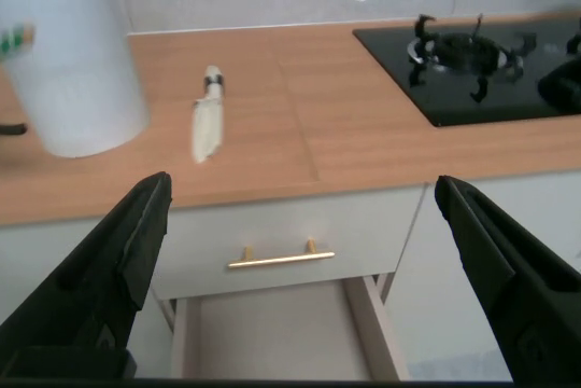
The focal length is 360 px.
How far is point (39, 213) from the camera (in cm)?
34.0
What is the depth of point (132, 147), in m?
0.410
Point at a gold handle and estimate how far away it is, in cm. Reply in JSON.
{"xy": [311, 254], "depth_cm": 42.4}
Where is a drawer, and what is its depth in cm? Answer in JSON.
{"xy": [307, 332], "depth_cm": 58.3}
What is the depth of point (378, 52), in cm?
59.4
